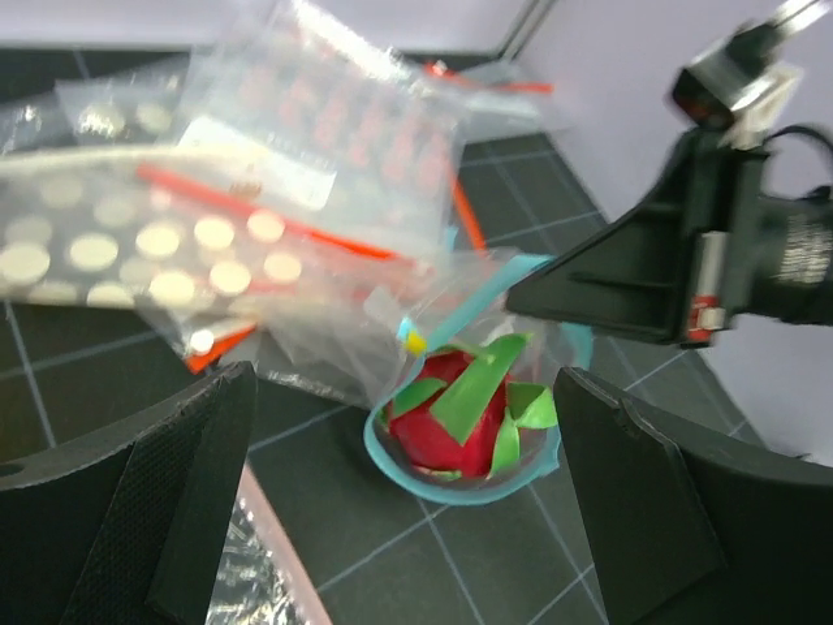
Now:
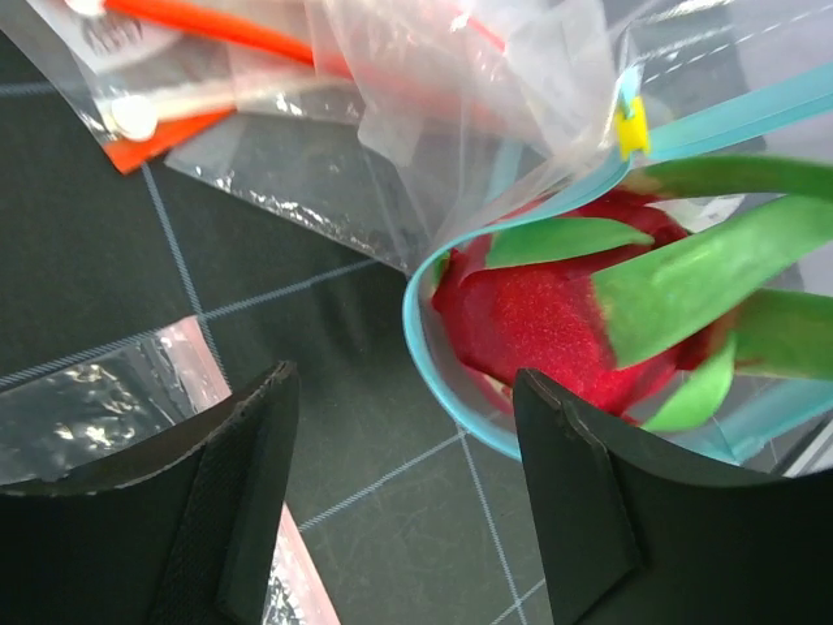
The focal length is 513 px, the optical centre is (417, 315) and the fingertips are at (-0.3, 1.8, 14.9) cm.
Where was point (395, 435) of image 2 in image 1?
[377, 521]
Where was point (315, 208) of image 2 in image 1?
[306, 377]
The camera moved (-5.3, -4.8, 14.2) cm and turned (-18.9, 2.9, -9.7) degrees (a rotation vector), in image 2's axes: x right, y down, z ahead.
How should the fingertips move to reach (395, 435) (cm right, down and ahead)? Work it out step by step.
In image 1: (377, 521)
Lens distortion: small
Corrected for the turn = (377, 521) rotated by (18.9, -2.9, 9.7) degrees = (336, 332)
Disparity in y = 332 - 435 = -103 px
Pixels from centre = 332 - 315 = 17 px
Depth = (focal length * move down - pixels from centre * move ahead) / disparity = (513 * (-4.8) - 17 * 14.2) / (-103) = (-2462.4 - 241.4) / (-103) = -2703.8 / (-103) = 26.3 cm
Right of the camera = (x - centre x) * depth / focal length = (395 - 417) * 26.3 / 513 = -1.1 cm
Down from the camera = (y - centre y) * depth / focal length = (435 - 315) * 26.3 / 513 = 6.2 cm
From the fingertips = (right, down, depth) - fingertips = (-1.1, 6.2, 26.3) - (-0.3, 1.8, 14.9) = (-0.8, 4.4, 11.4) cm
Would the fingertips close on that exact spot? no
